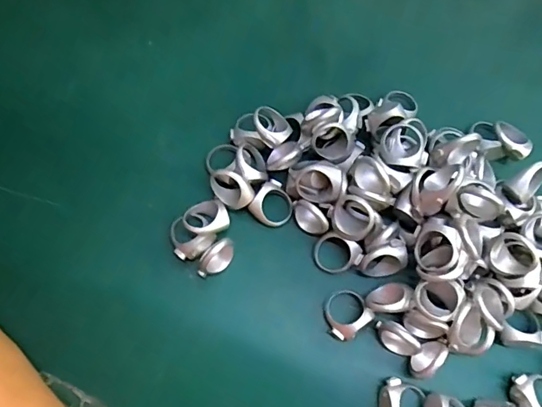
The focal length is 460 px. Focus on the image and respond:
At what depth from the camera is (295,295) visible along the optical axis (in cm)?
22.9

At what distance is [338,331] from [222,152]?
0.110m

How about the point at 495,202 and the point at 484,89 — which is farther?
the point at 484,89

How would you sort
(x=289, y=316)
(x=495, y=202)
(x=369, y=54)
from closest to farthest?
(x=495, y=202) < (x=289, y=316) < (x=369, y=54)

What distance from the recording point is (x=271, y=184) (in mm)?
237

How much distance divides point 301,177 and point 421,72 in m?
0.117

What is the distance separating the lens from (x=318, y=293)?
0.228m

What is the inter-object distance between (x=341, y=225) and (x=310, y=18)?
135 mm

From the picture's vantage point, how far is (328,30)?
276 millimetres

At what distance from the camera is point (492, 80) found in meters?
0.282

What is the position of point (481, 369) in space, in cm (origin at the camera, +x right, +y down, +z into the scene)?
(10.0, 7.9, 21.9)

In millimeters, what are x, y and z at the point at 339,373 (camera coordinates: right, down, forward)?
(32, 81, 219)

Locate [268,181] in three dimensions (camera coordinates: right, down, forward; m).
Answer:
(-0.001, -0.011, 0.237)

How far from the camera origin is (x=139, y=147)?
25.4cm

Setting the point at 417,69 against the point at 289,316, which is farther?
the point at 417,69

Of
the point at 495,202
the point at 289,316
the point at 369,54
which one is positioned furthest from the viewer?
the point at 369,54

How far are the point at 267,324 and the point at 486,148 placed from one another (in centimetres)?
14.7

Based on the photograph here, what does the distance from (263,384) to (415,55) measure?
0.686 feet

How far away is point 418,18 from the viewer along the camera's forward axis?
0.285 m

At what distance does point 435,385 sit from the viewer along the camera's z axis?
215mm

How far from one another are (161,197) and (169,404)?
103 mm

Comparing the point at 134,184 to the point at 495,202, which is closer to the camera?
the point at 495,202

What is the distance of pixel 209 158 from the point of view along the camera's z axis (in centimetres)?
24.5
